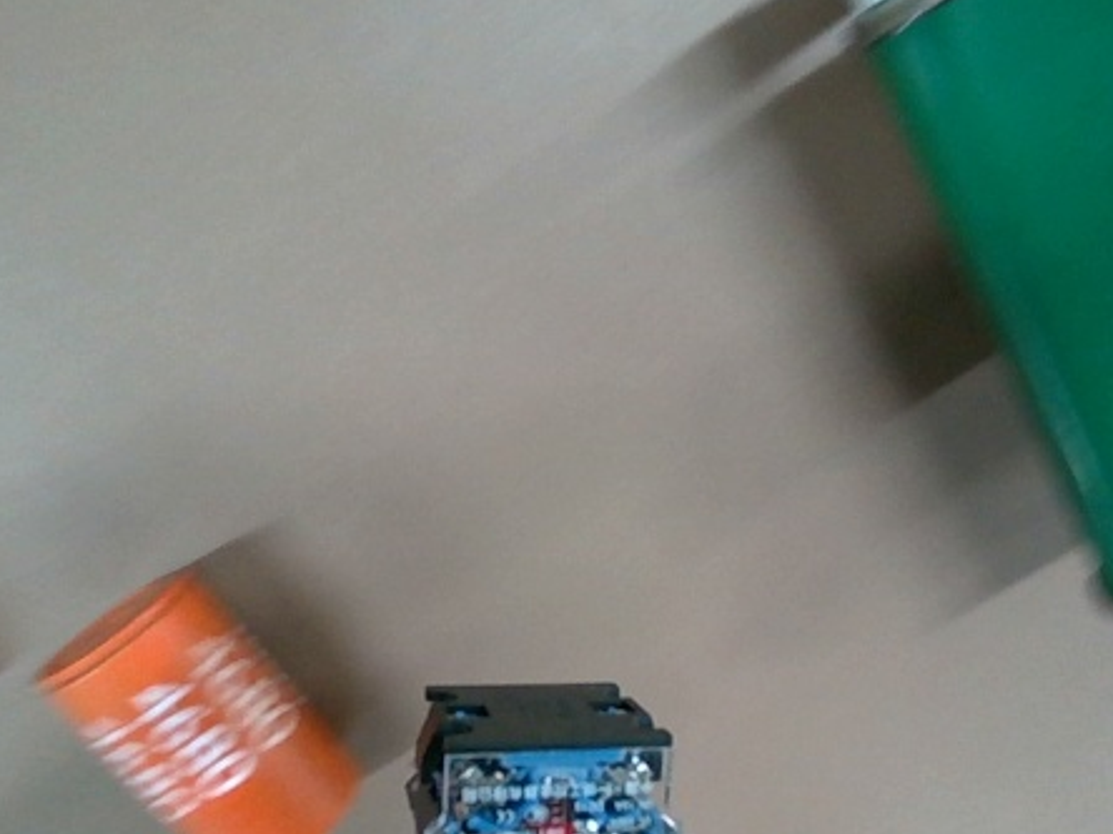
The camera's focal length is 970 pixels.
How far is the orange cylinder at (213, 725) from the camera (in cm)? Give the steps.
True size ≈ 4.7 cm
Edge pixels: (136, 792), (277, 671)
Apparent size = sqrt((277 - 136)^2 + (792 - 671)^2) = 186 px
Depth = focal length * true size / apparent size = 970 * 4.7 / 186 = 24.5 cm
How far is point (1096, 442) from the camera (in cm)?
22.3
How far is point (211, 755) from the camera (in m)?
0.250
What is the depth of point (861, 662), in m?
0.313
